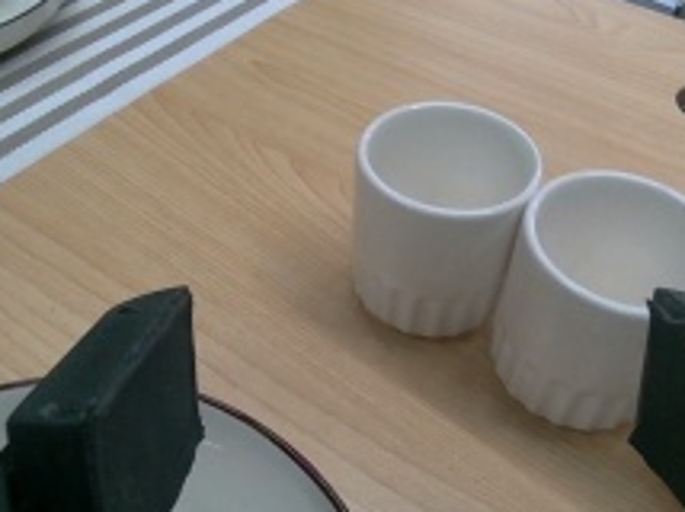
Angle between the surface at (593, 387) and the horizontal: 89 degrees
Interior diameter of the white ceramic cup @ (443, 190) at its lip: 57 mm
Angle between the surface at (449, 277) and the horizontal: 89 degrees
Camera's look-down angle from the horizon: 46 degrees
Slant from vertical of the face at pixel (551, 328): 2 degrees
